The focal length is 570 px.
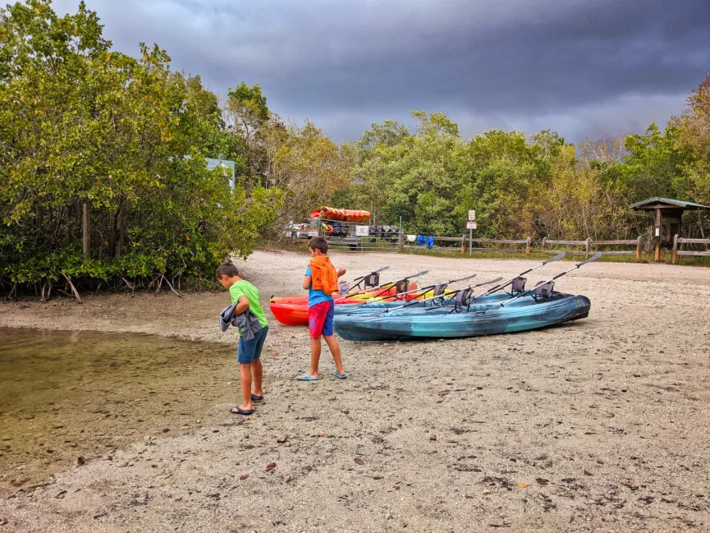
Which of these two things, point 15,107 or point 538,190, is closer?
point 15,107

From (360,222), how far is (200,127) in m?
20.7

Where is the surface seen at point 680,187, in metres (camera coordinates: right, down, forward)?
(14.60, -3.54, 25.44)

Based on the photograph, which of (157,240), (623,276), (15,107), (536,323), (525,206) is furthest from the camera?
(525,206)

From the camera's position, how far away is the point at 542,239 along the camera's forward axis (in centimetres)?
2738

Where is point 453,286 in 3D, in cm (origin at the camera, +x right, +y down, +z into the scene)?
(265, 53, 1522)

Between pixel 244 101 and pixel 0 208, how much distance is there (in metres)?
24.8

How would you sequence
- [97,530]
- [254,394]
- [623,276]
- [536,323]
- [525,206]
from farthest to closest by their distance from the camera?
1. [525,206]
2. [623,276]
3. [536,323]
4. [254,394]
5. [97,530]

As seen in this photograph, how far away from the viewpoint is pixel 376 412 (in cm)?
526

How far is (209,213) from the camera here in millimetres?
13354

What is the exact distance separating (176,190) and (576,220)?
20659 millimetres

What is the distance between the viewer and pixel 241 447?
4.49 m

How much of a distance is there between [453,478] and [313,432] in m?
1.40

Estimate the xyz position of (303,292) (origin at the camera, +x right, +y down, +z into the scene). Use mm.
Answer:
(-1286, 653, 14103)

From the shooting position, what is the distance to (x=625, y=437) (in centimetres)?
446

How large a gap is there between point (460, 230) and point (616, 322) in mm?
21927

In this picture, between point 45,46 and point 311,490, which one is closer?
point 311,490

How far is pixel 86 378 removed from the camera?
22.2 ft

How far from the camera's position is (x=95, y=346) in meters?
8.49

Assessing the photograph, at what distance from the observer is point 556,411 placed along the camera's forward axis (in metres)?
5.12

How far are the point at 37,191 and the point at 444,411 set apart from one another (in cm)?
955

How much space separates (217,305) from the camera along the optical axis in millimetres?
12159

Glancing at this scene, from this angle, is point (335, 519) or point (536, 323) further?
point (536, 323)
